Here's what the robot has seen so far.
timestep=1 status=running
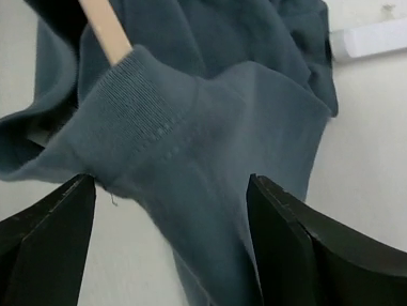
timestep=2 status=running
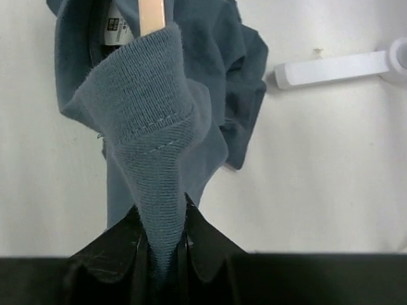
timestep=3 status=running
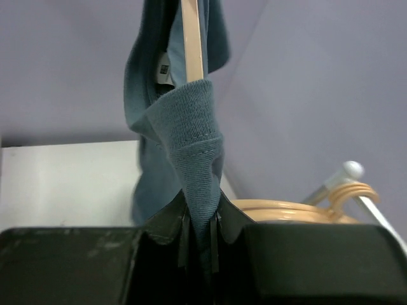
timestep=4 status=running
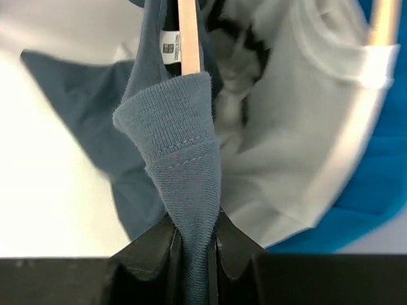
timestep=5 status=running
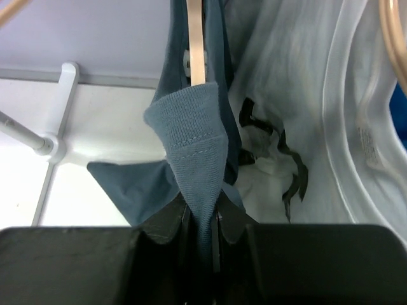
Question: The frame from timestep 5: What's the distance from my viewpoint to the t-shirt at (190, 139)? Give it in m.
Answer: The t-shirt at (190, 139) sits 0.099 metres from the camera.

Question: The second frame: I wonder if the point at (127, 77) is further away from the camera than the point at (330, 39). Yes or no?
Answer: no

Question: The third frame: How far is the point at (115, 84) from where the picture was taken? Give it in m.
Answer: In camera coordinates, the point at (115, 84) has a depth of 0.766 metres.

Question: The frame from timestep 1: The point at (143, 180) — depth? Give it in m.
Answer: The point at (143, 180) sits 0.124 metres from the camera.

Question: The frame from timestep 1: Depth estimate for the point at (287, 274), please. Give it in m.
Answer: Along the camera's viewing axis, the point at (287, 274) is 0.099 metres out.

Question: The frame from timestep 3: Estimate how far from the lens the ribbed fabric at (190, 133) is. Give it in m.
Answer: Looking through the camera, the ribbed fabric at (190, 133) is about 0.099 metres away.

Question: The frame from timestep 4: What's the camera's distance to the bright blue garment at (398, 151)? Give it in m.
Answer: Measured from the camera, the bright blue garment at (398, 151) is 0.225 metres away.

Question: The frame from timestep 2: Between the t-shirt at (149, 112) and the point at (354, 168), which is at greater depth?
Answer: Between the t-shirt at (149, 112) and the point at (354, 168), the more distant from the lens is the point at (354, 168).

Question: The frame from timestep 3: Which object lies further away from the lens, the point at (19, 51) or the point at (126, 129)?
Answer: Of the point at (19, 51) and the point at (126, 129), the camera is farther from the point at (126, 129).

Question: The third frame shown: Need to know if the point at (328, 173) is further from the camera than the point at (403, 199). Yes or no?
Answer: yes

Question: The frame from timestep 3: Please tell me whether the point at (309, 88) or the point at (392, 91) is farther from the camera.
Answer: Depth comparison of the point at (309, 88) and the point at (392, 91): the farther is the point at (309, 88).

